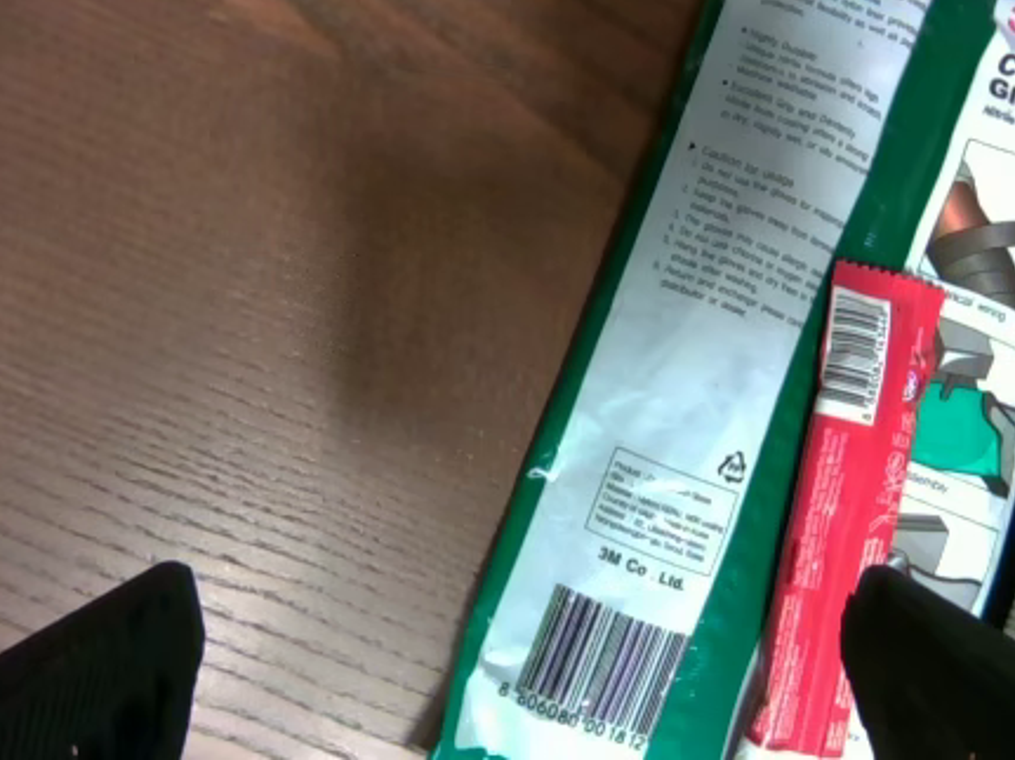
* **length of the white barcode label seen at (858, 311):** 1.3 inches
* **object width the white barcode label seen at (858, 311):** 0.6 inches
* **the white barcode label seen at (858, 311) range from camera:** 7.7 inches
